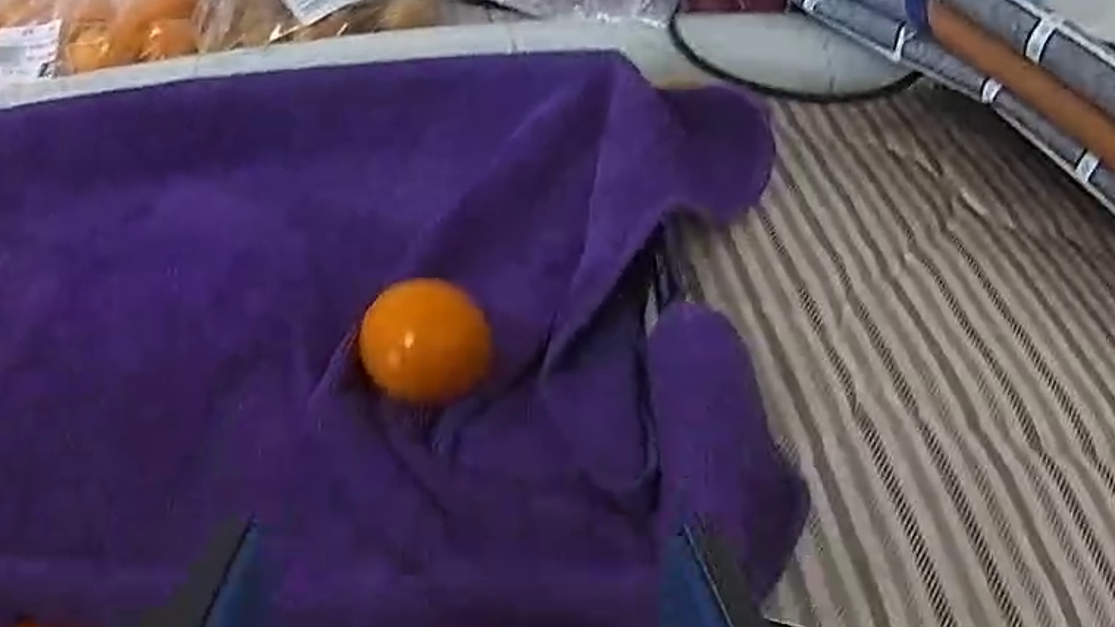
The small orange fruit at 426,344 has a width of 3.3 cm.
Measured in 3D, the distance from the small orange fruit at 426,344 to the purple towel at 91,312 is 12.3 cm.
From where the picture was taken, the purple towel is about 27.3 cm away.
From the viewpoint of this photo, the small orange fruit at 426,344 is 21.9 cm away.
